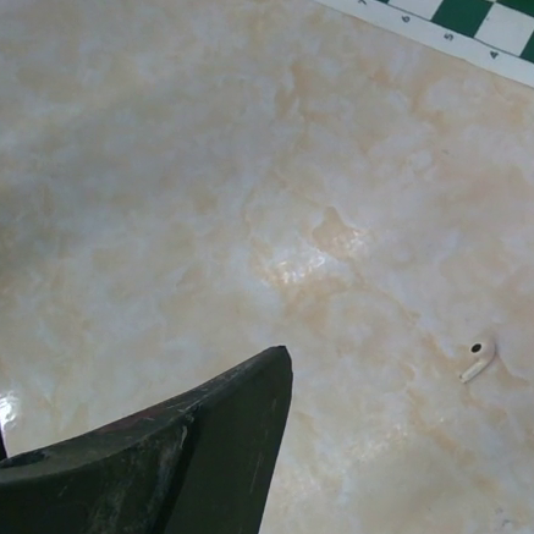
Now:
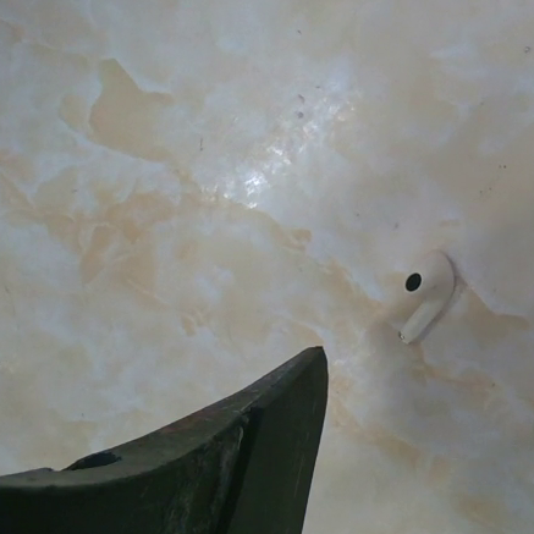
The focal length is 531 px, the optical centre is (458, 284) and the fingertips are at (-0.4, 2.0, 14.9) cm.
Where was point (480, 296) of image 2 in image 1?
[506, 364]
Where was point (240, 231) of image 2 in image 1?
[381, 307]
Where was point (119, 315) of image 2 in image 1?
[299, 339]
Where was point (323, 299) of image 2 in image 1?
[419, 352]
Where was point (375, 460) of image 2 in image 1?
[431, 447]
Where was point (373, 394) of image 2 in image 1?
[438, 409]
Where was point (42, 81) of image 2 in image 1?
[291, 209]
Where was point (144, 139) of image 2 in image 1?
[340, 250]
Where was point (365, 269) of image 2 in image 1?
[447, 339]
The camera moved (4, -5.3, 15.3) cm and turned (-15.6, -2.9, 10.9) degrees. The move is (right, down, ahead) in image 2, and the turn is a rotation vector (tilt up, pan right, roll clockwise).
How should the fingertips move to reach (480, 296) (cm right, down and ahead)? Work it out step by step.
Match in image 1: (506, 364)
Lens distortion: small
Corrected for the turn = (506, 364) rotated by (15.6, 2.9, -10.9) degrees = (534, 206)
Disparity in y = 206 - 296 = -90 px
Pixels from centre = 206 - 284 = -78 px
Depth = (focal length * move down - pixels from centre * move ahead) / disparity = (531 * (-5.3) - (-78) * 15.3) / (-90) = (-2814.3 - (-1193.4)) / (-90) = -1620.9 / (-90) = 18.0 cm
Right of the camera = (x - centre x) * depth / focal length = (480 - 458) * 18.0 / 531 = 0.7 cm
Down from the camera = (y - centre y) * depth / focal length = (296 - 284) * 18.0 / 531 = 0.4 cm
Offset = (right, down, depth) - fingertips = (0.7, 0.4, 18.0) - (-0.4, 2.0, 14.9) = (1.1, -1.6, 3.1) cm
Between the fingers? no
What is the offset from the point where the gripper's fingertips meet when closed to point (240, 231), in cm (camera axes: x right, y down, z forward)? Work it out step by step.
Match in image 1: (381, 307)
Lens distortion: small
Corrected for the turn = (381, 307) rotated by (15.6, 2.9, -10.9) degrees = (399, 173)
Disparity in x = 399 - 240 = 159 px
Pixels from centre = 399 - 458 = -59 px
Depth = (focal length * move right - pixels from centre * move ahead) / disparity = (531 * 4 - (-59) * 15.3) / 159 = (2124 - (-902.7)) / 159 = 3026.7 / 159 = 19.0 cm
Right of the camera = (x - centre x) * depth / focal length = (240 - 458) * 19.0 / 531 = -7.8 cm
Down from the camera = (y - centre y) * depth / focal length = (231 - 284) * 19.0 / 531 = -1.9 cm
Offset = (right, down, depth) - fingertips = (-7.8, -1.9, 19.0) - (-0.4, 2.0, 14.9) = (-7.4, -3.9, 4.1) cm
Between the fingers? no
